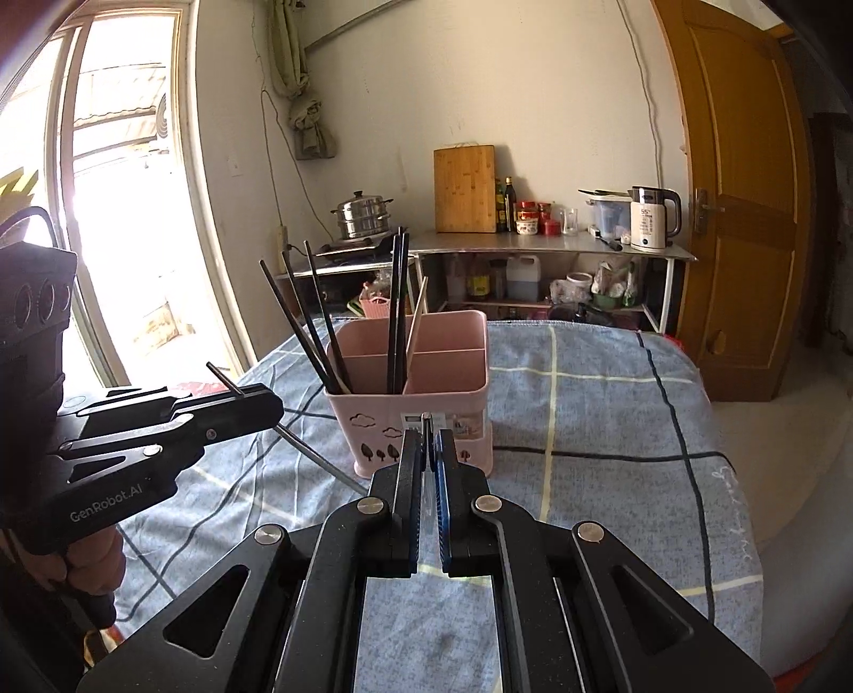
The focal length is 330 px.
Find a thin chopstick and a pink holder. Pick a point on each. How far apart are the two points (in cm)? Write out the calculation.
Thin chopstick: pixel (327, 381), depth ≈ 28.0 cm
Pink holder: pixel (448, 373), depth ≈ 29.8 cm
Difference across the image ≈ 10.8 cm
Depth difference = 29.8 - 28.0 = 1.8 cm
Distance = √(difference across the image² + depth difference²) = √(10.8² + 1.8²) = 10.9 cm
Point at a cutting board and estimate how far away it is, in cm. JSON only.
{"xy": [463, 169], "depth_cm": 135.4}
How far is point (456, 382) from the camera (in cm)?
30.0
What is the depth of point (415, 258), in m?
1.235
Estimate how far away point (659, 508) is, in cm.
21.7
